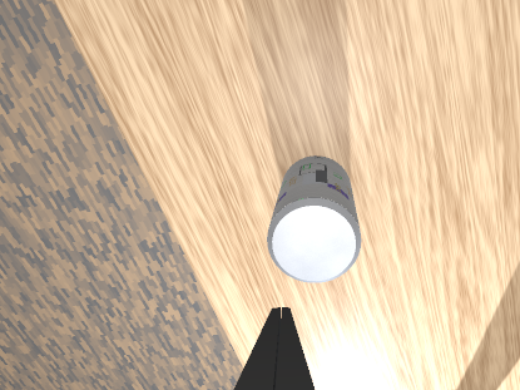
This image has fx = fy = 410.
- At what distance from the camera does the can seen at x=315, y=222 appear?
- Around 10.8 inches
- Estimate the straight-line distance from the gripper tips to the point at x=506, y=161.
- Around 11.8 inches
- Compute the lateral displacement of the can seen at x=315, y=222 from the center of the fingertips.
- 0.7 inches right
